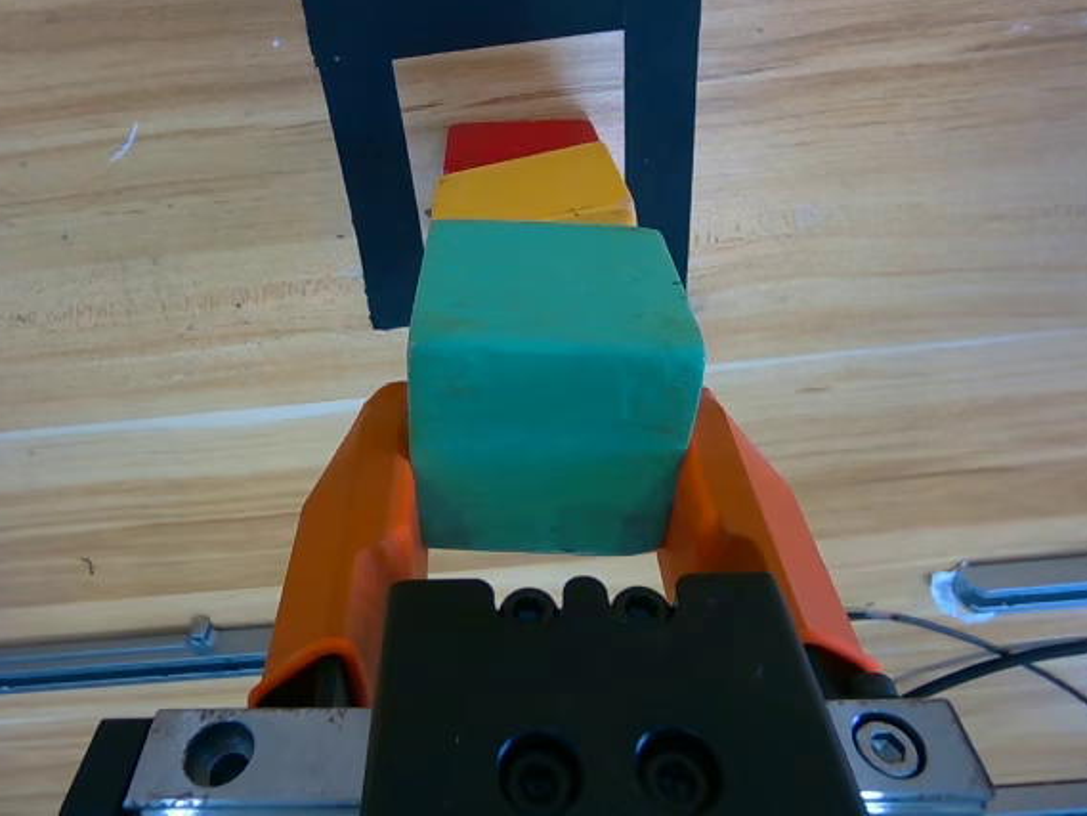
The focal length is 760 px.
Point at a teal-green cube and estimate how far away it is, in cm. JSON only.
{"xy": [554, 339], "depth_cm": 10.0}
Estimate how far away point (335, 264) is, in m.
0.23
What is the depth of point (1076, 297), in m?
0.24
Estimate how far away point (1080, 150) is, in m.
0.22
